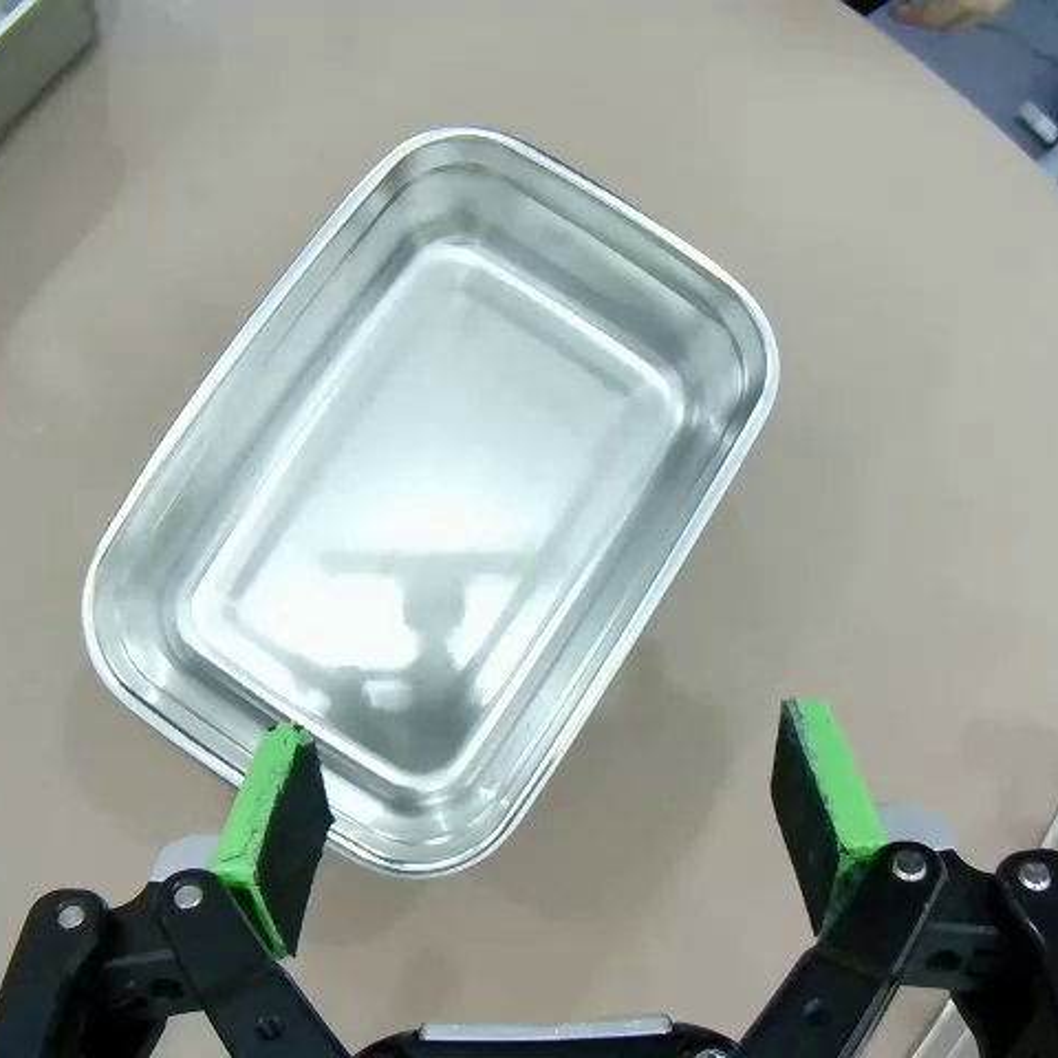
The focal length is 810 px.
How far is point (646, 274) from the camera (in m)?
0.229
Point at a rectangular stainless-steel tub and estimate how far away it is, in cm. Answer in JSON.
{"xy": [435, 486], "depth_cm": 25.2}
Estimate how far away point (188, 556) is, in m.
0.239
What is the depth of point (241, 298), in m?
0.248
